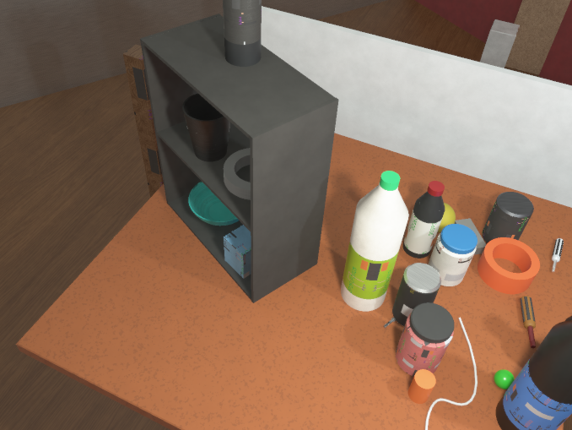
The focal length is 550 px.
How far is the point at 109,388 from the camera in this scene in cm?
93.8

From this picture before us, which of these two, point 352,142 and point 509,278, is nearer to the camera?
point 509,278

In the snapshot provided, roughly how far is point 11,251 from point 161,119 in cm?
158.0

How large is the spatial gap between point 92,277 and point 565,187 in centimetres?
115.6

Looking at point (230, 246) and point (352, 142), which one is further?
point (352, 142)

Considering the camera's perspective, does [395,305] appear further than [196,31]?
Yes

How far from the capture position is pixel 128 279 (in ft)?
3.585

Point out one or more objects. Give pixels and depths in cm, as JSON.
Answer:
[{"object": "can", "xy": [415, 290], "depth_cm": 95.8}, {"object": "bottle", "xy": [424, 221], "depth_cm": 108.1}, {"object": "ball", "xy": [504, 378], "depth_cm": 94.7}]

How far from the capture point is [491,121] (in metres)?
1.371

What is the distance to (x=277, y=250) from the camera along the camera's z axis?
100.1 centimetres

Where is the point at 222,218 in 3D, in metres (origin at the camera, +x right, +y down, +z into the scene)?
(-0.139, 0.007, 1.200)

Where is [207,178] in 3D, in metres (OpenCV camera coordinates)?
(-0.142, -0.066, 1.000)

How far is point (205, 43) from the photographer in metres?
0.941

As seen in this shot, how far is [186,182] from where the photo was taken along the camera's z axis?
122.7cm

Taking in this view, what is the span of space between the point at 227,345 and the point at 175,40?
1.796ft

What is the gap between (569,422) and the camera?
6.270 ft

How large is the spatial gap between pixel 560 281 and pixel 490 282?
0.503ft

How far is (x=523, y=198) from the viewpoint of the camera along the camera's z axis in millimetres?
1137
